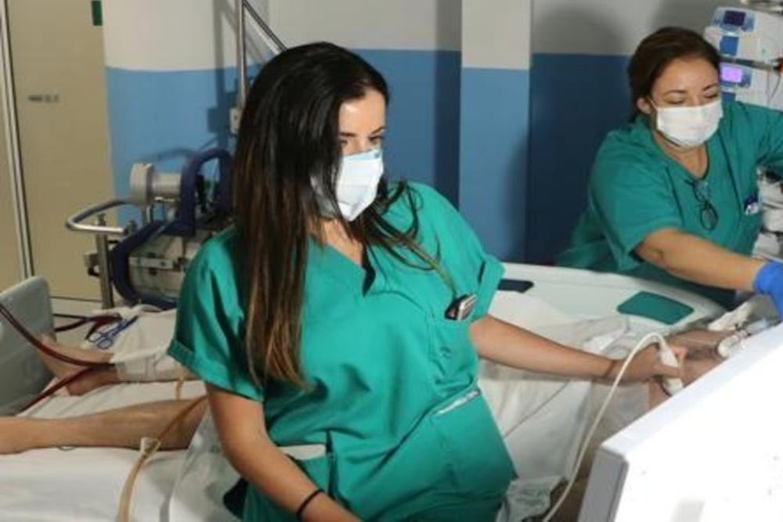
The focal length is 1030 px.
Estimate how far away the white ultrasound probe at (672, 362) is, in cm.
154.2
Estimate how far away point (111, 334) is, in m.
2.27
